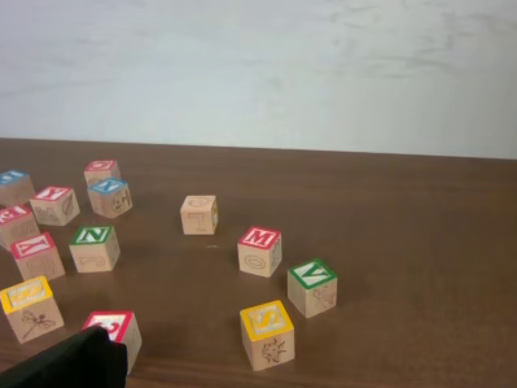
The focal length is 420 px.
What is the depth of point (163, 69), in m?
0.580
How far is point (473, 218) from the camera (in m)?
0.472
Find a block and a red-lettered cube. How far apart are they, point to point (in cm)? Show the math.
Block: at (266, 322), depth ≈ 28.7 cm
Red-lettered cube: at (13, 223), depth ≈ 39.3 cm
Gap across the image ≈ 25.9 cm
Depth gap = 39.3 - 28.7 = 10.6 cm
Straight-line distance = sqrt(gap across the image^2 + depth gap^2) = sqrt(25.9^2 + 10.6^2) = 28.0 cm
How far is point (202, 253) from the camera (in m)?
0.404
